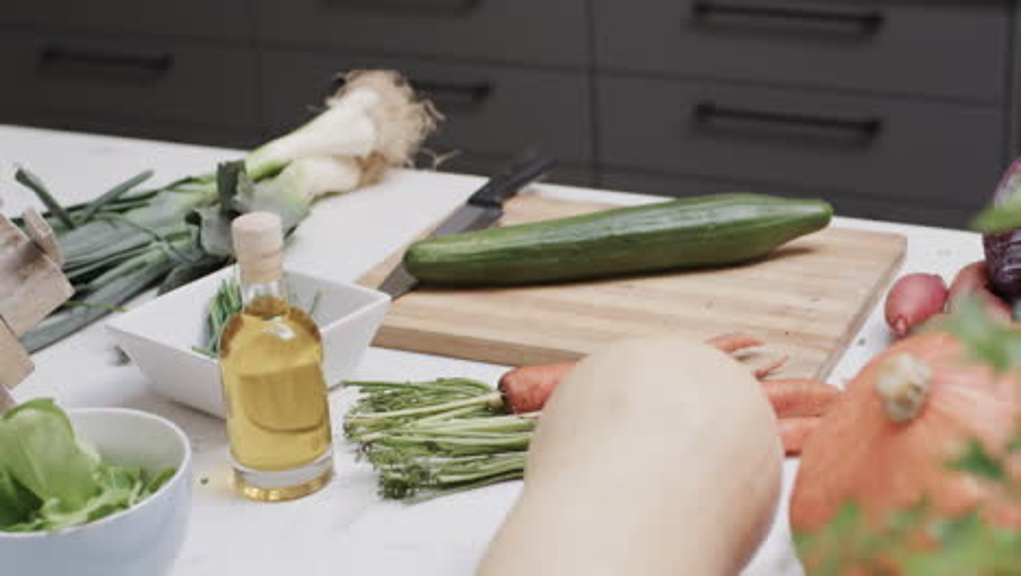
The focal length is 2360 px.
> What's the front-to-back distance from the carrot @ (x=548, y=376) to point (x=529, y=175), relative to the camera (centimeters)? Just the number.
44
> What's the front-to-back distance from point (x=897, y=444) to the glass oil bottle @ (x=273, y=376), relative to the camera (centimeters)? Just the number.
27
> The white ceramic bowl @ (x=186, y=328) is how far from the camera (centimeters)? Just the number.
162
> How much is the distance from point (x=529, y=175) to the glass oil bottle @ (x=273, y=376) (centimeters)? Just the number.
56
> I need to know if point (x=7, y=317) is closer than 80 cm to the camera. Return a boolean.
false
